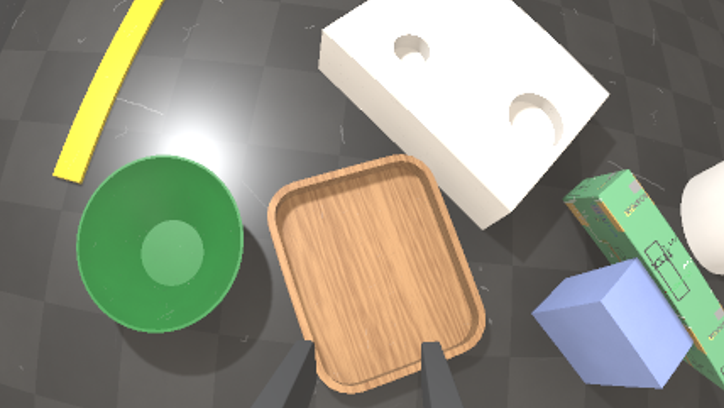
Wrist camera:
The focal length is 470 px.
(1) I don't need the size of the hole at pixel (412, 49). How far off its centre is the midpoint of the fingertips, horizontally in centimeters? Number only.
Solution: 18
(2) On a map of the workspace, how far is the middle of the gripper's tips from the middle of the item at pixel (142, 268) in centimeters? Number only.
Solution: 11
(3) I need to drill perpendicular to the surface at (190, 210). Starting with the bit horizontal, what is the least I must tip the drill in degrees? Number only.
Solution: 41
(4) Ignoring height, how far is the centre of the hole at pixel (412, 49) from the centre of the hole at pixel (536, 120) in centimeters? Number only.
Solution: 9
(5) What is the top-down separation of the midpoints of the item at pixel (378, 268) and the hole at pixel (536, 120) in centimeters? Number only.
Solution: 13
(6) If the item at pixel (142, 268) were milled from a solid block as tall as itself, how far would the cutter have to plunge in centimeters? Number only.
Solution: 3
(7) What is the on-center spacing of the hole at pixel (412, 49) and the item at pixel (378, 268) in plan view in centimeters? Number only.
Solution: 13
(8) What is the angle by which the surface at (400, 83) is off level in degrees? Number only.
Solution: 0
